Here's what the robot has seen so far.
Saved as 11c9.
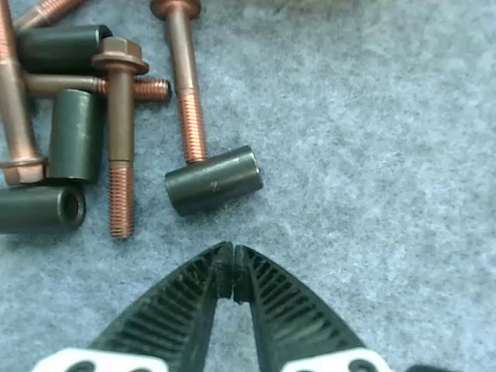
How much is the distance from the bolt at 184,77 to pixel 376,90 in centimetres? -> 7.9 cm
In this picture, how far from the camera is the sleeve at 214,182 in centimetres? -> 12.9 cm
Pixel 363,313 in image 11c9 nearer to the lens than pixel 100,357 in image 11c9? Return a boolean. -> False
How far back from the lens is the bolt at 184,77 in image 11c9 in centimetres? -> 14.2 cm
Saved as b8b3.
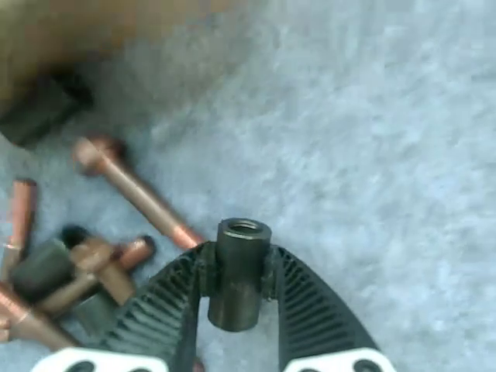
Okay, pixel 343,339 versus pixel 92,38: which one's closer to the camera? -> Pixel 343,339
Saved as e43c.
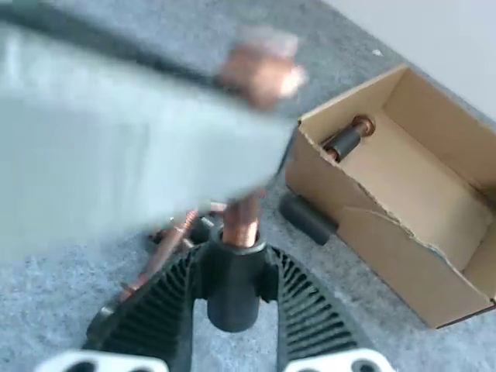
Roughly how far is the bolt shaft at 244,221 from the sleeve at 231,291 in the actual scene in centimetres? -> 2.4 cm
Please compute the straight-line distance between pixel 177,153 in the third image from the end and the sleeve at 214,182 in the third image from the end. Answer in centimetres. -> 2.8 cm
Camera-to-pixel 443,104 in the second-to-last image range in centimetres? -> 11.7 cm
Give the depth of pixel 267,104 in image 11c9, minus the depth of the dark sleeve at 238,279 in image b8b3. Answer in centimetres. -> 3.2 cm
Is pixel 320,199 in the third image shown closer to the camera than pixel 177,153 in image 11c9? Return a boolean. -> False
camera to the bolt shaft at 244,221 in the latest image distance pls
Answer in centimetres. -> 9.8 cm
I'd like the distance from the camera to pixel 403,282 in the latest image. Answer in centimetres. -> 22.1 cm
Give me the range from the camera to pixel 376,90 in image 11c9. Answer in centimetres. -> 14.7 cm
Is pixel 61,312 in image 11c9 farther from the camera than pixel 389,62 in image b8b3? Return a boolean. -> True
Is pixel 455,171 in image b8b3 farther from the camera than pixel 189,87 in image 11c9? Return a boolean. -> False
